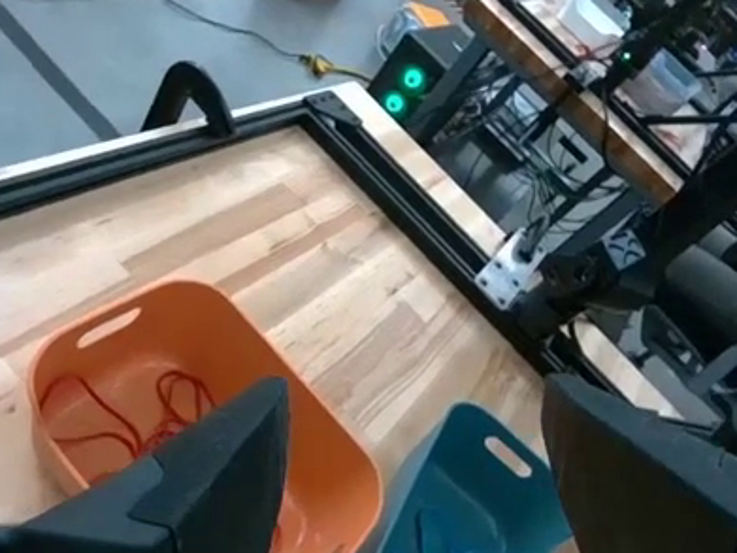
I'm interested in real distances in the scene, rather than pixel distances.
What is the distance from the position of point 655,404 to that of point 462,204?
1.223 feet

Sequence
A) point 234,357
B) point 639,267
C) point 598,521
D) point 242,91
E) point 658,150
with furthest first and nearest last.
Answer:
point 242,91, point 658,150, point 639,267, point 234,357, point 598,521

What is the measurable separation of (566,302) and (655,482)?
0.642 meters

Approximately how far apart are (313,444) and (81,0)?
2.337m

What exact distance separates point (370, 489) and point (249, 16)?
2.829 m

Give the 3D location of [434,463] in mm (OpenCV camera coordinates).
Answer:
(58, 165, 533)

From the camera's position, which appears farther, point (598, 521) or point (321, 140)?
point (321, 140)

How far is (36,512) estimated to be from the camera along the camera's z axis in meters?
0.350

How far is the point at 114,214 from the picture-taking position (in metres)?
0.515

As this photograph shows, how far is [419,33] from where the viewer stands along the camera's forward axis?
2.337m

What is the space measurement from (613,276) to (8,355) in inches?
21.25

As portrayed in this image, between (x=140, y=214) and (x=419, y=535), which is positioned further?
(x=140, y=214)

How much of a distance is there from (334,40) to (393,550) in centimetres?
305.4

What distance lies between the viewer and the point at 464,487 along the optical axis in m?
0.534

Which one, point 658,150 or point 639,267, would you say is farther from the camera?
point 658,150

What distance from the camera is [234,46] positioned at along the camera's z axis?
2.610 meters

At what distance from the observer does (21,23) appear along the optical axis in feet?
6.462

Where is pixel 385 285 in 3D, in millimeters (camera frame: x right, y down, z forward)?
(18, 11, 662)

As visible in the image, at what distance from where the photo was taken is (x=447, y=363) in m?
0.635

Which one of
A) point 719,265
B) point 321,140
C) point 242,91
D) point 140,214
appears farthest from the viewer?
point 242,91

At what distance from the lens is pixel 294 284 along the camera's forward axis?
0.585 metres

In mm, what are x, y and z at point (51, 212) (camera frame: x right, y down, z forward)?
(-250, -50, 480)

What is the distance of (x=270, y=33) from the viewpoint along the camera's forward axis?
285.0 centimetres
